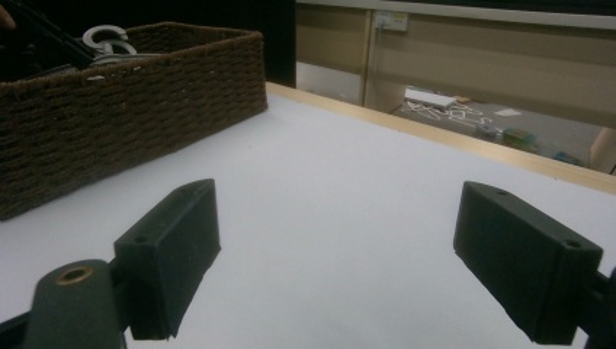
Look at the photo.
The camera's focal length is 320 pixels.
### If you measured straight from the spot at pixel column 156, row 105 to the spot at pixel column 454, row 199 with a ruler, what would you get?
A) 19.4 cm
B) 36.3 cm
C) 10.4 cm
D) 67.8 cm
B)

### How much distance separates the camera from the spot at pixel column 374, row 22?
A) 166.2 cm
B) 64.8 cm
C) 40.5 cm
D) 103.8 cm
A)

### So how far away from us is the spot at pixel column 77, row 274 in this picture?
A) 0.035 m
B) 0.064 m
B)

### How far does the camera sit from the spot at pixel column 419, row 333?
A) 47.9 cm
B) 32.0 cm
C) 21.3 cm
C)

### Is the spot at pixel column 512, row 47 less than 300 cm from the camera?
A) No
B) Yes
B)

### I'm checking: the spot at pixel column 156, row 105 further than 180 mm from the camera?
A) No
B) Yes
B)

